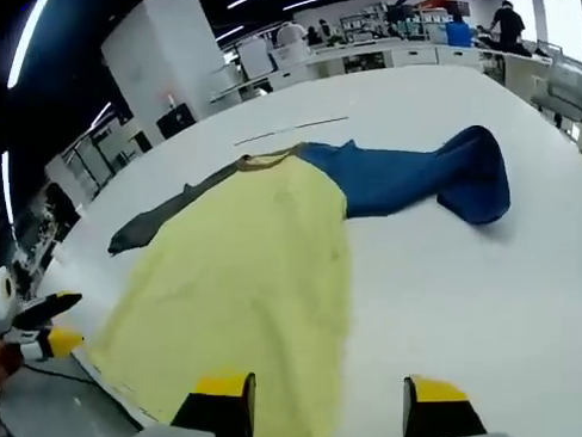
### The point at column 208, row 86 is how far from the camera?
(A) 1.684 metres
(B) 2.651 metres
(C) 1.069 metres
(B) 2.651 metres

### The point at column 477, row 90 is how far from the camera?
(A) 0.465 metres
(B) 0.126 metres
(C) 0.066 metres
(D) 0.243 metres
(A) 0.465 metres

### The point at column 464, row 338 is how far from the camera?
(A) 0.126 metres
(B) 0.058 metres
(A) 0.126 metres

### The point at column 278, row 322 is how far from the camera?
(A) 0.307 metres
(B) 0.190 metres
(B) 0.190 metres

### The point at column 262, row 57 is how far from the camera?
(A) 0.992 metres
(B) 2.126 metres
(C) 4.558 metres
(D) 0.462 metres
(B) 2.126 metres

